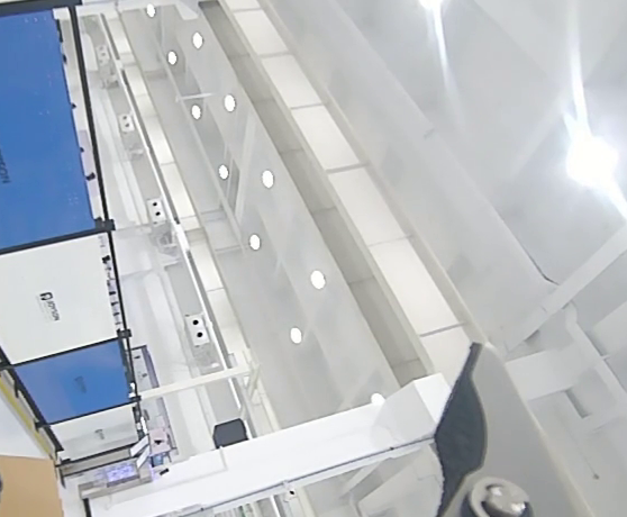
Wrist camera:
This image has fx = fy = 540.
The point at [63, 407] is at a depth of 482 centimeters.
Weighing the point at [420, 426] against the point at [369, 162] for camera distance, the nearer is the point at [420, 426].
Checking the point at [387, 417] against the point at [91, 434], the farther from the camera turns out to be the point at [387, 417].
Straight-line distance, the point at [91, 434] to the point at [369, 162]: 518 centimeters.
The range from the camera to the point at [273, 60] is 865 centimeters.
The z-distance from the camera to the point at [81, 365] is 438 centimeters.
